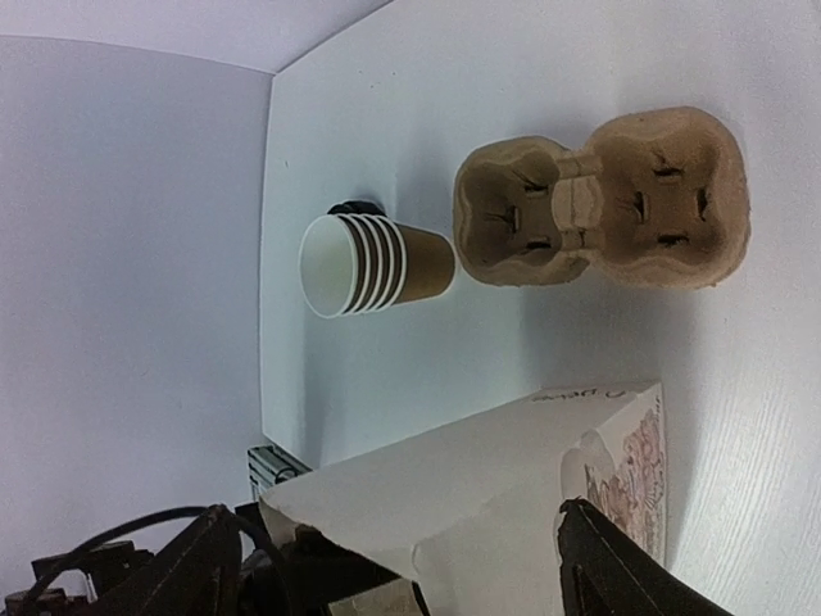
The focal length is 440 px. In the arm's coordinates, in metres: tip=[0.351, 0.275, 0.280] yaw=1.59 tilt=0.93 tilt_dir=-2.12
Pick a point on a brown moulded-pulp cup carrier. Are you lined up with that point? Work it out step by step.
Brown moulded-pulp cup carrier: at (603, 191)
Where the gripper would land if lowered straight down: (683, 370)
Offset right in the picture: about -0.030 m
Offset up in the picture: about 0.120 m
Picture right, in the arm's axes = (cos(yaw), sin(yaw)) = (cos(1.59), sin(1.59)) = (-0.019, 1.000)
Picture up, in the arm's axes = (-sin(yaw), cos(yaw)) = (-1.000, -0.019)
Move = offset right * picture right + offset up * picture up = -0.030 * (-0.019, 1.000) + 0.120 * (-1.000, -0.019) = (-0.119, -0.032) m
Goal = tip + move = (0.351, 0.275) + (-0.119, -0.032) = (0.232, 0.243) m
Length of the move = sqrt((-0.119)^2 + (-0.032)^2) = 0.123 m
Lined up (within 0.02 m)? 0.123 >= 0.02, so no
